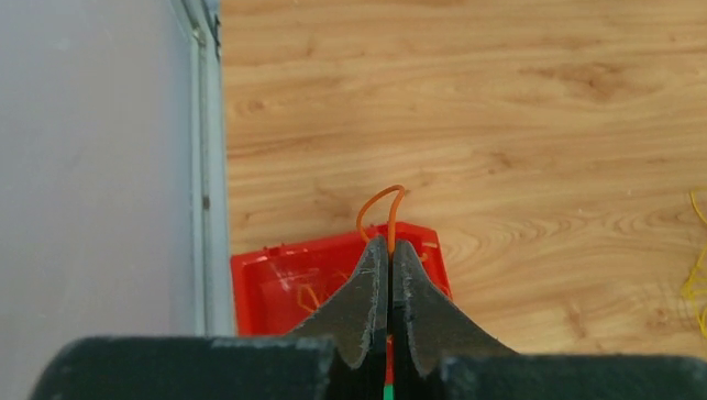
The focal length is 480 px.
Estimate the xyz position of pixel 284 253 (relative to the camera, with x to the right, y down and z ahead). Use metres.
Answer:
(-0.054, 0.042, 0.384)

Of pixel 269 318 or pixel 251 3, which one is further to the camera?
pixel 251 3

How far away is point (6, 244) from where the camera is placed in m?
0.220

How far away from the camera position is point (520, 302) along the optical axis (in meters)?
0.453

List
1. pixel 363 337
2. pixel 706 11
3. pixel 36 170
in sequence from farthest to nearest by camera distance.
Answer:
pixel 706 11, pixel 36 170, pixel 363 337

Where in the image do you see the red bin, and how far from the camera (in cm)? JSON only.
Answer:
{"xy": [274, 280], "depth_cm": 39.7}

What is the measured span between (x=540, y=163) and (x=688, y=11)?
32.8 centimetres

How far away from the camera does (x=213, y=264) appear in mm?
497

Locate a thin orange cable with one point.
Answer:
[393, 221]

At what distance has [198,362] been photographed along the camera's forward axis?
0.033m

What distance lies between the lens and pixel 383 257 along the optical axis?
0.413 feet

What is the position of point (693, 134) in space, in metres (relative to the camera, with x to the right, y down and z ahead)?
(0.401, -0.077, 0.523)

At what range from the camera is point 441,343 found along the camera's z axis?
2.90 inches

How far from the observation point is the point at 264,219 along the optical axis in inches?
18.70

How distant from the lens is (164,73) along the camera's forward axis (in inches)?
18.46

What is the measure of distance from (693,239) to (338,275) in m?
0.388

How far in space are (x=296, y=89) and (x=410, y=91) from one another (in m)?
0.126

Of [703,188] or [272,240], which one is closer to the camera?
[272,240]

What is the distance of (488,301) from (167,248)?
29.9 centimetres
